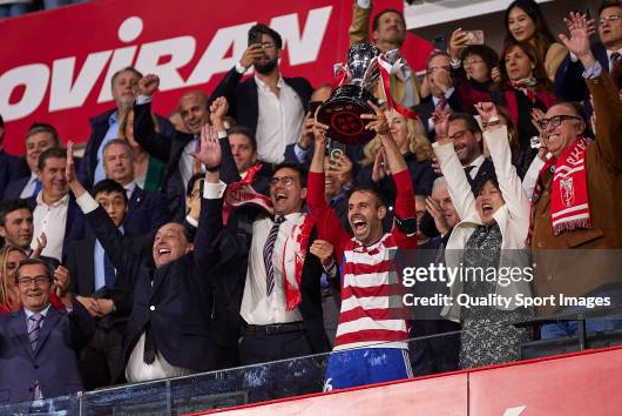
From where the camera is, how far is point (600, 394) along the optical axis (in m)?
13.1

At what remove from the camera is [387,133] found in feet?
52.3

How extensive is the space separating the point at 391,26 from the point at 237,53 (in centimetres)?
474

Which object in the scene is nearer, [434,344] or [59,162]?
[434,344]

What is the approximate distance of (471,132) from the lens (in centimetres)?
1734

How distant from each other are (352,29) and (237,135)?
182cm

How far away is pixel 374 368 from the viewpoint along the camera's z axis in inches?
571

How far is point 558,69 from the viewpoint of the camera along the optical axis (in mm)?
18869

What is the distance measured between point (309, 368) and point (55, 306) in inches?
143

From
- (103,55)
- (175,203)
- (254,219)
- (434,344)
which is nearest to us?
(434,344)

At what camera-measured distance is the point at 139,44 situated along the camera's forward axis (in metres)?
26.2

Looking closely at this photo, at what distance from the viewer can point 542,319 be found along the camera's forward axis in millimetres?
13716

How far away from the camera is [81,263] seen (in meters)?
19.5

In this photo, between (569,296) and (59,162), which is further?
(59,162)

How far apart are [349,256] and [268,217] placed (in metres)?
1.79

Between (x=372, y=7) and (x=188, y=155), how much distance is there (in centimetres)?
179

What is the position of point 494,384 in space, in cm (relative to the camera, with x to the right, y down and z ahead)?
(73, 70, 1362)

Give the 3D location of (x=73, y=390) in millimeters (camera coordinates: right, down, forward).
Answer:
(-1184, 909, 17084)

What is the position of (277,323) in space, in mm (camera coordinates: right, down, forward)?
(-161, 558, 16548)

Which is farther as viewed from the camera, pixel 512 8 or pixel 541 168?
pixel 512 8

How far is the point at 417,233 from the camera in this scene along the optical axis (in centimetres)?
1656

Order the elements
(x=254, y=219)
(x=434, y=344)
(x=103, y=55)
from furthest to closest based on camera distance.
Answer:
(x=103, y=55)
(x=254, y=219)
(x=434, y=344)

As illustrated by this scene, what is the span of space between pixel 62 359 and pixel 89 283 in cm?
209
